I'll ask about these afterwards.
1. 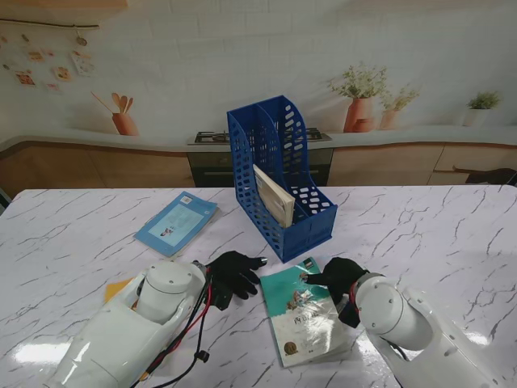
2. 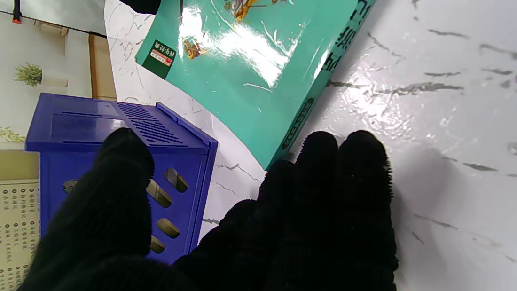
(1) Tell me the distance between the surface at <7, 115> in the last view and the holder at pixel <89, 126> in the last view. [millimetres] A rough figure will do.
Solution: ~657 mm
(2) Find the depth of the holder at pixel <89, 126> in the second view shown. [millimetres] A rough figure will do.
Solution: Depth: 189 mm.
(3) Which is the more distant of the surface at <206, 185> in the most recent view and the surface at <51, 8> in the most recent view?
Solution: Looks like the surface at <51, 8> in the most recent view.
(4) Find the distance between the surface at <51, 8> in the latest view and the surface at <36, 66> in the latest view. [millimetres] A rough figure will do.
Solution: I get 1449 mm.
